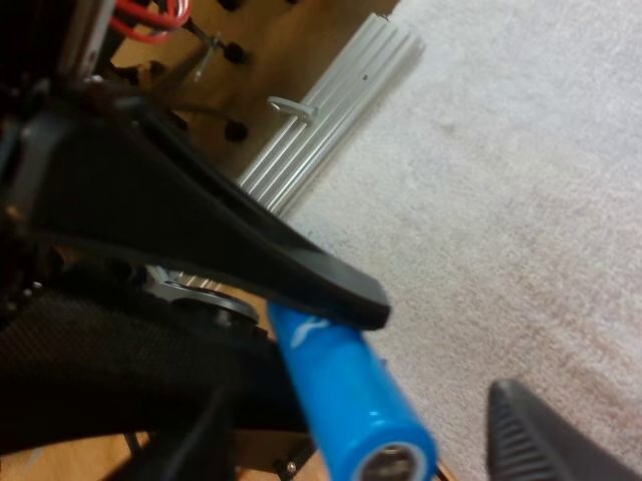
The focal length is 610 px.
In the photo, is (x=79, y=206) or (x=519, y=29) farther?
(x=519, y=29)

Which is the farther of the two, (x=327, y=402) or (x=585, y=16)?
(x=585, y=16)

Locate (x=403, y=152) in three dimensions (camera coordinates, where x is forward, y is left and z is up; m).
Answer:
(0.557, -0.069, 0.089)

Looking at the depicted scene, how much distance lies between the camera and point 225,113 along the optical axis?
2008mm

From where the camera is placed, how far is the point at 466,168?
20.01 inches

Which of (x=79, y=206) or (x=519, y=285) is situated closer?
(x=79, y=206)

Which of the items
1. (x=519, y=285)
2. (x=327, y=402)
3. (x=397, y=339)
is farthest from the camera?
(x=397, y=339)

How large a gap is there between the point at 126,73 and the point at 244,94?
58.8 cm

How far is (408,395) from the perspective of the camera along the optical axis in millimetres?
457

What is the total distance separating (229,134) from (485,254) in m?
1.545

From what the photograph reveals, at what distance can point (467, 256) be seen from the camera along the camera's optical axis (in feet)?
1.557

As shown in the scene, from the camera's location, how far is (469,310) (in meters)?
0.456

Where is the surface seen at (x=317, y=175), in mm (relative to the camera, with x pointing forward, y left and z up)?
(609, 11, 74)

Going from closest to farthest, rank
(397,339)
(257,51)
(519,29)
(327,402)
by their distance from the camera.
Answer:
(327,402), (397,339), (519,29), (257,51)

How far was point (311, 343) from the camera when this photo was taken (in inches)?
4.81

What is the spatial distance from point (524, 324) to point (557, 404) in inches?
2.32

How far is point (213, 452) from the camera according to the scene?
0.327 feet

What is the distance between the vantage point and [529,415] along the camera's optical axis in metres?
0.101

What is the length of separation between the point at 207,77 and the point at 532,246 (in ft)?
6.341

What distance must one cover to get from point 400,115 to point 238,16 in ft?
6.136

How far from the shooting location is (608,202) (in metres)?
0.427

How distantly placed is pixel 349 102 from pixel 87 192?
0.518 meters

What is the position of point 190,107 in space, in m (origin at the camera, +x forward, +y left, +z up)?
(2.049, 0.462, 0.477)
